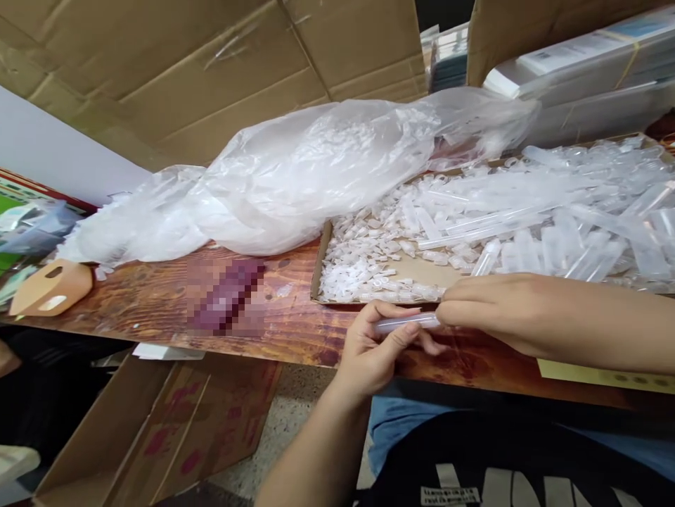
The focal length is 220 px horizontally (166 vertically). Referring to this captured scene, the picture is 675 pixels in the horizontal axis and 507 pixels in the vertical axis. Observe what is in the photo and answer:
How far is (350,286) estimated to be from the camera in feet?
1.05

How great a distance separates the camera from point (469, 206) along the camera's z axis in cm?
29.3

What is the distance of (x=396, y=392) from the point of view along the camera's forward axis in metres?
0.36

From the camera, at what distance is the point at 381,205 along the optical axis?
393mm

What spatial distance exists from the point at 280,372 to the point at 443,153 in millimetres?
1221

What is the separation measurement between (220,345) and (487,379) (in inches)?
14.74

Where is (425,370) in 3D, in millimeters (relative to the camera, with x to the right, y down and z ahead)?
(96, 168, 235)

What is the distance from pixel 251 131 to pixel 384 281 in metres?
0.28

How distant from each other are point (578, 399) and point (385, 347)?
18.1 centimetres

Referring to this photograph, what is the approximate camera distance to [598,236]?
0.21 metres

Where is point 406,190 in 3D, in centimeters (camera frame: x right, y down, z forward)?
(11.7, -13.8, 37.3)

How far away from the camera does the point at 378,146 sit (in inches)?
8.89

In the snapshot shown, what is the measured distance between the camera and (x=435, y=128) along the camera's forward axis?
8.63 inches

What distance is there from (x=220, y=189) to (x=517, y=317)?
0.29 meters

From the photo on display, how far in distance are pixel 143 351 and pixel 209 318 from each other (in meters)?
0.18

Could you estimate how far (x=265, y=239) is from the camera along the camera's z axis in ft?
1.29

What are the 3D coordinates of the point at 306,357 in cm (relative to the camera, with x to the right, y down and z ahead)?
(-4.0, 18.3, 30.0)

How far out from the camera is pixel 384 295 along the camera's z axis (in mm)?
287
